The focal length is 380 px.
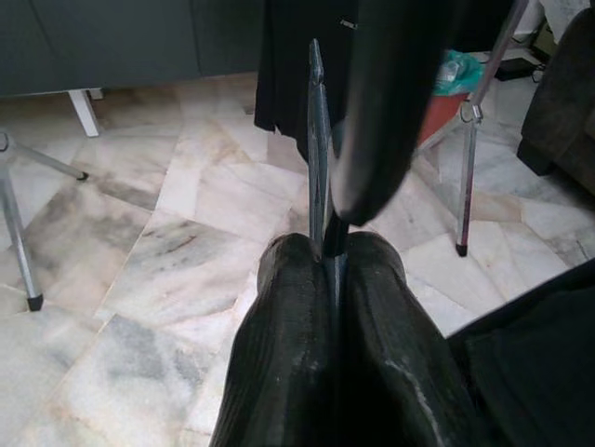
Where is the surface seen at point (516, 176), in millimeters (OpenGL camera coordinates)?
(716, 150, -1260)

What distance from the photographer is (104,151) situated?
119.3 centimetres

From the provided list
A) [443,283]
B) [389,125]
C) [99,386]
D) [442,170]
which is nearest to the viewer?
[389,125]

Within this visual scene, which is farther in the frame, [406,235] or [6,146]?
[406,235]

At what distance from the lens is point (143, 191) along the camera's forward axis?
1088mm

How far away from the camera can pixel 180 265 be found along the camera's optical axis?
926 millimetres

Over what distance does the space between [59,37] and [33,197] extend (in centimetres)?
43.1

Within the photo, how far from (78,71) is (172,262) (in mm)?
585

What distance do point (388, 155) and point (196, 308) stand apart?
857mm

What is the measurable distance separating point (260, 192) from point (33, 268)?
0.600 metres

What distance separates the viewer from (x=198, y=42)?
40.93 inches

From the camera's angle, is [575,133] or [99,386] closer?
[99,386]

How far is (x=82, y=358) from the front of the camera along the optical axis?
763 mm

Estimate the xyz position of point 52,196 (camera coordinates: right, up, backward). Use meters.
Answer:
(-0.704, 0.068, -1.048)

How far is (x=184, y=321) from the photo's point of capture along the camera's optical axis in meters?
0.831

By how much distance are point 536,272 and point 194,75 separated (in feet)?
3.636

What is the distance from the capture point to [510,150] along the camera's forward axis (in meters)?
1.360

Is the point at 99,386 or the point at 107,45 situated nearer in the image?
the point at 99,386

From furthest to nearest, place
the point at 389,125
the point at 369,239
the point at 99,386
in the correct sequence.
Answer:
the point at 99,386 → the point at 369,239 → the point at 389,125

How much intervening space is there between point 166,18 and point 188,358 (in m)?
0.835

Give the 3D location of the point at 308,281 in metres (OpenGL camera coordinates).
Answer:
(0.001, -0.011, -0.072)

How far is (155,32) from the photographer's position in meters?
0.983

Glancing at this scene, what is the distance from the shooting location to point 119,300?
0.853 m
